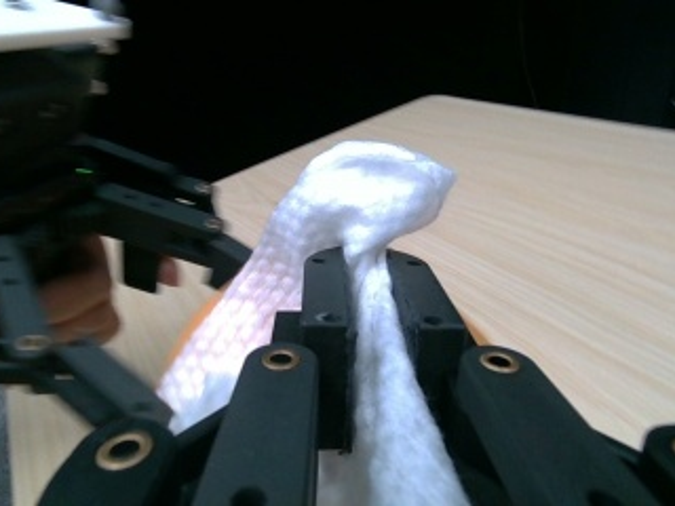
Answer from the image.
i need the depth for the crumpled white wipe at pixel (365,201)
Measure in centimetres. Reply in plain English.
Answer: The camera is separated from the crumpled white wipe at pixel (365,201) by 10.5 centimetres.
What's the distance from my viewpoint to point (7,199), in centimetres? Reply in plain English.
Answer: Point (7,199) has a depth from the camera of 14.9 centimetres.
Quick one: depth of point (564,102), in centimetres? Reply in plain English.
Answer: Seen from the camera, point (564,102) lies at a depth of 157.1 centimetres.
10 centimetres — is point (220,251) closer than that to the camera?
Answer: Nope.
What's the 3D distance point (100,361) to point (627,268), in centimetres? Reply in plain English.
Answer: From point (100,361) to point (627,268) it is 31.2 centimetres.
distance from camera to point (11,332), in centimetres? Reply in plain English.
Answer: Point (11,332) is at a depth of 12.0 centimetres.
